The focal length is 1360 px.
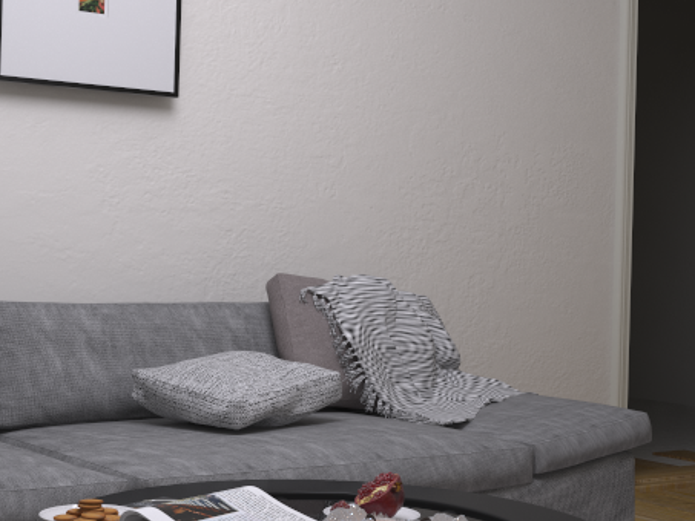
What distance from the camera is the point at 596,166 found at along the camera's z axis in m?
5.15

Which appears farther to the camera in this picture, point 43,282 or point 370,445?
point 43,282

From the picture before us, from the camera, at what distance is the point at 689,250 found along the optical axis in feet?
28.7

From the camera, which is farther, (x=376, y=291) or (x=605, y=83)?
(x=605, y=83)

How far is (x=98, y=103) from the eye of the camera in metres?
3.93

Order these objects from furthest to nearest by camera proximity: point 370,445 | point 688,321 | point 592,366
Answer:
point 688,321, point 592,366, point 370,445

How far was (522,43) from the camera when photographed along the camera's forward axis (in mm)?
4915

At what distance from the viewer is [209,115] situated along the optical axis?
415 cm

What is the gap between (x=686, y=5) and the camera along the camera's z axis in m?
8.80

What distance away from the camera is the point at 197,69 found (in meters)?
4.12

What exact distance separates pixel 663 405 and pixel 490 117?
436cm

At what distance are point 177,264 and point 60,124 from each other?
1.83 feet

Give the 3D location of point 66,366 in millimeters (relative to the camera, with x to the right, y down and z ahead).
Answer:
(-728, 276, 3490)

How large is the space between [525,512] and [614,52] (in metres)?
3.09

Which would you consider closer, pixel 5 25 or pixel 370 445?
pixel 370 445

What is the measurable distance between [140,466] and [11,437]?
2.06 ft

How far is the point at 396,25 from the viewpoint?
4.58 meters

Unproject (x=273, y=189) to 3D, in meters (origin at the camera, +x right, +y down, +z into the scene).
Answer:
(-0.23, -0.23, 4.30)

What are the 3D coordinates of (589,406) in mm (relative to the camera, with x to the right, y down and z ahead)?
(647, 392, 3691)

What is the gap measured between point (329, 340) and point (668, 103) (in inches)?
223

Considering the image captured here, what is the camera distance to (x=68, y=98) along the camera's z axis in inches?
153

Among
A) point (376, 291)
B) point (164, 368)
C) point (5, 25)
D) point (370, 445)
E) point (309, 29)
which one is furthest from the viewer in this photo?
point (309, 29)

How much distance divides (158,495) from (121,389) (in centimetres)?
112
